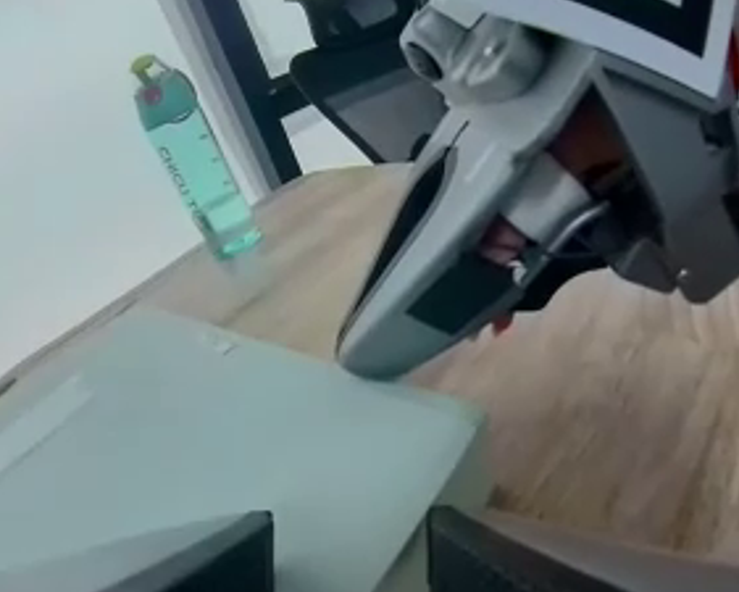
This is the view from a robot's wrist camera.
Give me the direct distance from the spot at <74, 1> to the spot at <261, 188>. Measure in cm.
The real-world distance between the spot at <74, 1> and the spot at <261, 188> is approximately 64cm.
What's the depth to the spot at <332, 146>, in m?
In this image, the depth of the spot at <332, 146> is roughly 1.09m.
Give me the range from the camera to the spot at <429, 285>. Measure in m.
In this image, the depth of the spot at <429, 285> is roughly 0.11m.
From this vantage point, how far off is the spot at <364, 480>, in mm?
The distance between the lens and the spot at <364, 480> is 116mm.
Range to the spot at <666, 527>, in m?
In this image, the depth of the spot at <666, 527> is roughly 0.12m.
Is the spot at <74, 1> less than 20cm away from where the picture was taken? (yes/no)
no
